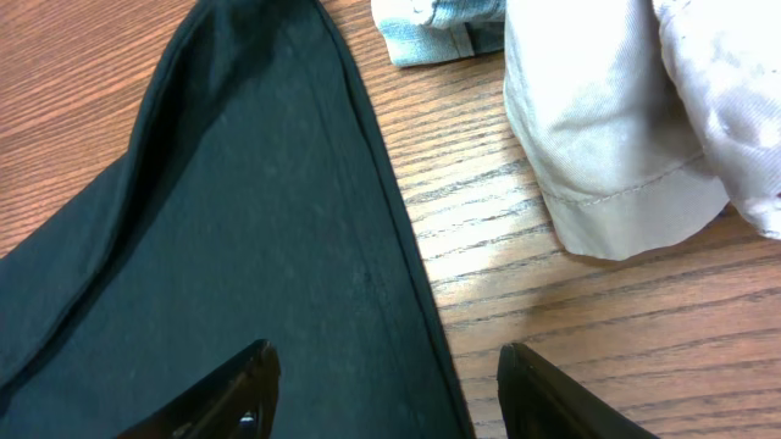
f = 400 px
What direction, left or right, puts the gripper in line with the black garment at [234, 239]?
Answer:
left
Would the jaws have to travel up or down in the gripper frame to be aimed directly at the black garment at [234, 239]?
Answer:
down
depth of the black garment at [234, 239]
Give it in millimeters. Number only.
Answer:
198
